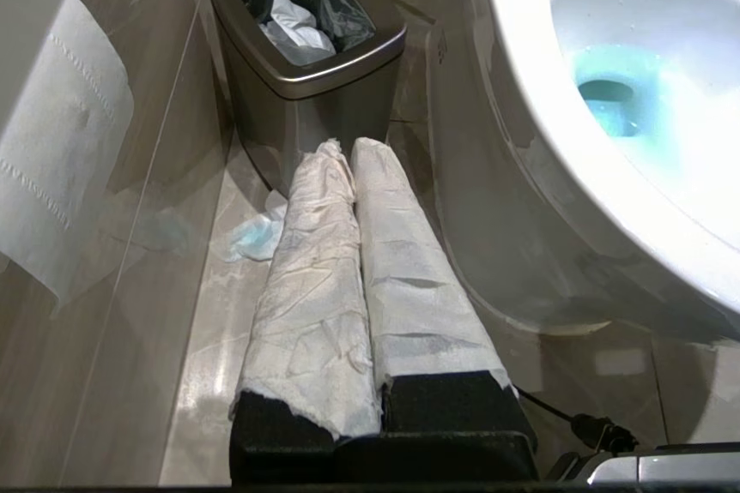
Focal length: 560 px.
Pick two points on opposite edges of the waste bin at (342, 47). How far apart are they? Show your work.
Real size ≈ 23.1 cm
Edges: (229, 85), (405, 26)
Size in the image = √((405 - 229)² + (85 - 26)²) = 186 px
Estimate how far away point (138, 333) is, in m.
0.588
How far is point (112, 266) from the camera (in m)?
0.509
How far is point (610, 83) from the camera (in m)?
0.661
